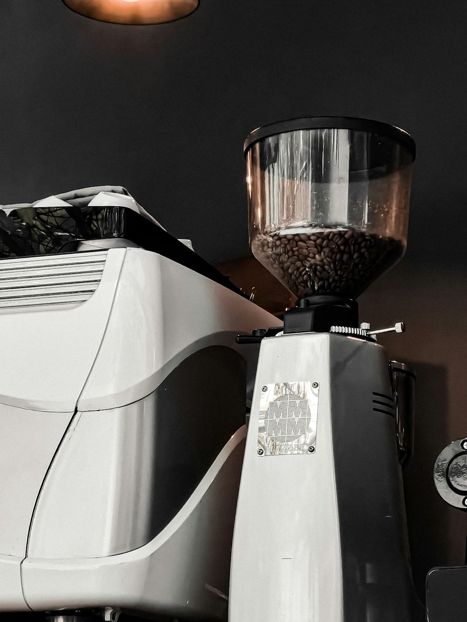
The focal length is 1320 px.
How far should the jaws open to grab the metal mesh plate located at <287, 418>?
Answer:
Probably around 6 cm.
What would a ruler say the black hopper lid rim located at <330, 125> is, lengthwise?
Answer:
My estimate is 18 cm.
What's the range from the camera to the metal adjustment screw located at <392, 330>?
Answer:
150 cm.
